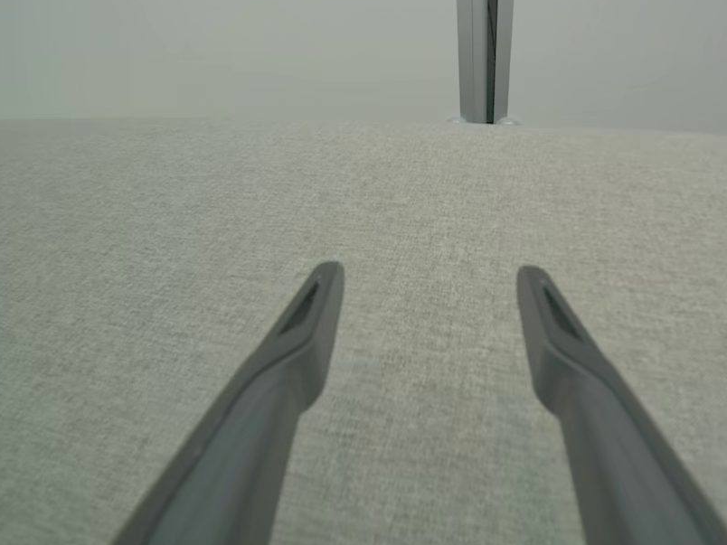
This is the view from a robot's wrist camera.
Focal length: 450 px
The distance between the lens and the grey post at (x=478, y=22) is 49.5 cm.
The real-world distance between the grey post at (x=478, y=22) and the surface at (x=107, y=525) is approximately 55.6 cm.
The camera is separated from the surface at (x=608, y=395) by 6.7 cm.
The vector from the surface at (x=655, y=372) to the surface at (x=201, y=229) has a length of 19.6 cm.
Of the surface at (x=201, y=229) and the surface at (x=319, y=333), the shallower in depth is the surface at (x=319, y=333).
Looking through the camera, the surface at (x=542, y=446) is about 11.3 cm away.
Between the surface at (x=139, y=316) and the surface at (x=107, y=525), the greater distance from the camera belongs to the surface at (x=139, y=316).
